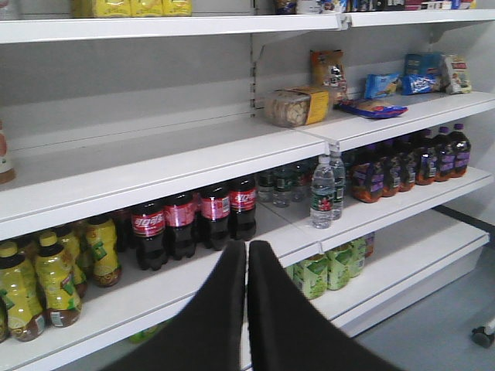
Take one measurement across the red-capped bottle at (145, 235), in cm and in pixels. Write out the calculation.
Real span ≈ 7.0 cm
Edge pixels: (133, 237), (163, 234)
Span in pixels = √((163 − 133)² + (237 − 234)²) = 30 px
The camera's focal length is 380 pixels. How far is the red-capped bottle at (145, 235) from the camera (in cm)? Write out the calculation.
Distance = focal length × real span / span in pixels = 380 × 7.0 / 30 = 88.7 cm
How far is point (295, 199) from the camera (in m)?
1.30
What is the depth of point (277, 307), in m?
0.08
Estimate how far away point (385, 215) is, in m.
1.22
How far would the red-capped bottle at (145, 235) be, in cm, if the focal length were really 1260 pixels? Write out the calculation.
Distance = focal length × real span / span in pixels = 1260 × 7.0 / 30 = 294.0 cm
